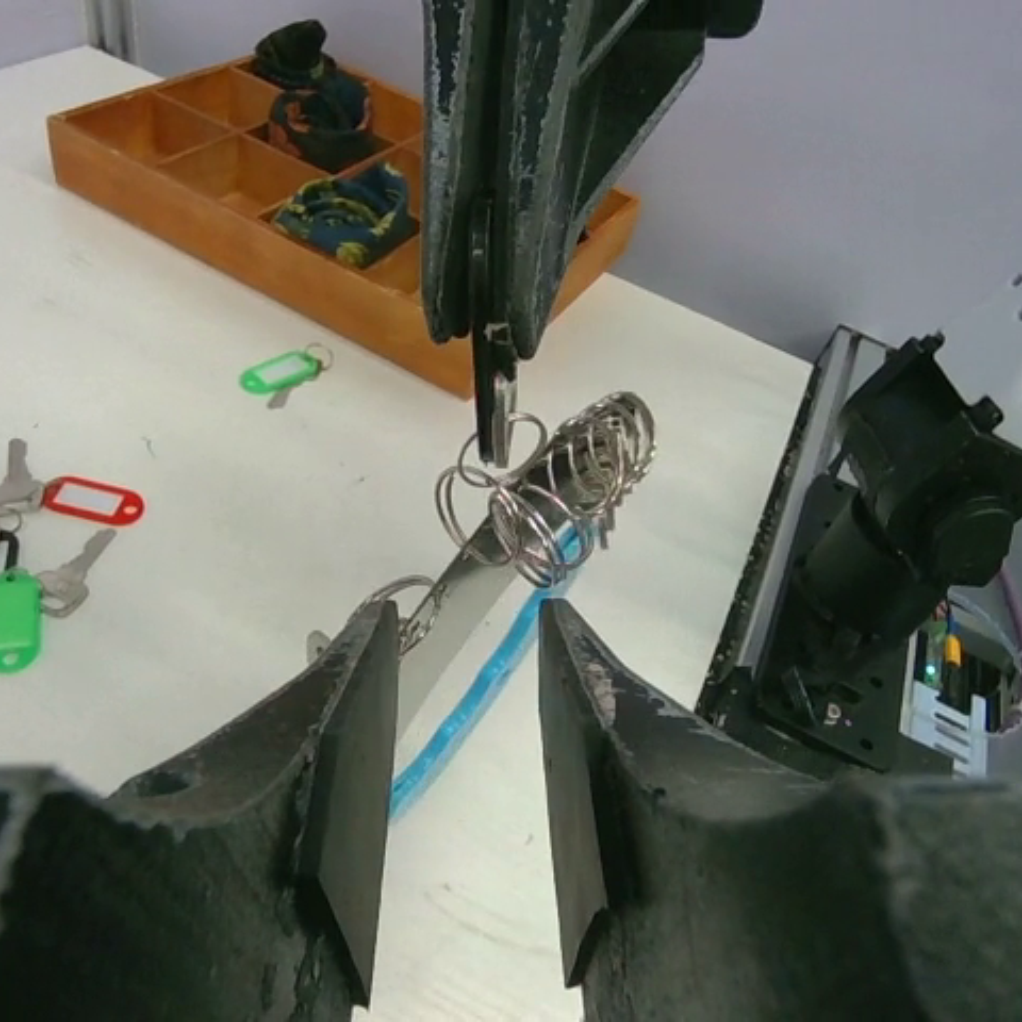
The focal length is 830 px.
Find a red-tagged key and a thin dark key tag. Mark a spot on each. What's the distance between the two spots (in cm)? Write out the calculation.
Red-tagged key: at (71, 495), depth ≈ 40.4 cm
Thin dark key tag: at (1, 558), depth ≈ 37.1 cm
Difference across the image ≈ 3.3 cm
Depth difference = 40.4 - 37.1 = 3.3 cm
Total distance = √(difference across the image² + depth difference²) = √(3.3² + 3.3²) = 4.7 cm
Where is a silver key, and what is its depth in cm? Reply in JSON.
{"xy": [62, 584], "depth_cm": 36.9}
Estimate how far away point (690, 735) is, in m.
0.087
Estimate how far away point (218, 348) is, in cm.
50.3
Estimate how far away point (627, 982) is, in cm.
6.9
